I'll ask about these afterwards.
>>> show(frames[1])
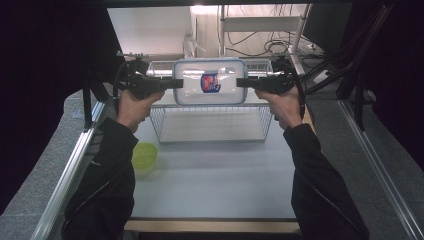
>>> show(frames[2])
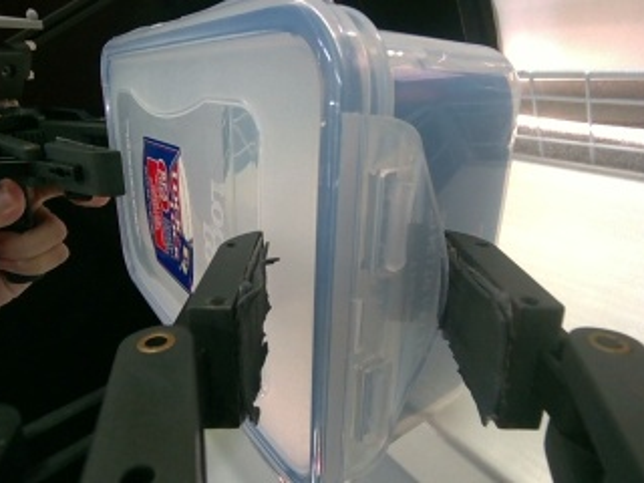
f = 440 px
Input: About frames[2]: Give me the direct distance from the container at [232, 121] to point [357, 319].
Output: I'd say 0.071 metres.
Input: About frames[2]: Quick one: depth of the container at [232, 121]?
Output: Around 0.128 metres.
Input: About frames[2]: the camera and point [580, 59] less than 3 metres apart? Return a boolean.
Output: true
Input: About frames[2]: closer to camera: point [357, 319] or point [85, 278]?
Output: Point [357, 319], it seems.
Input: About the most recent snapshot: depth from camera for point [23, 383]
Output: That's 1.155 metres.
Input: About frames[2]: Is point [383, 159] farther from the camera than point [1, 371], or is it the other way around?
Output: I think point [1, 371].
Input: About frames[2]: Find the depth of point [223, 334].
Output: Its depth is about 0.070 metres.
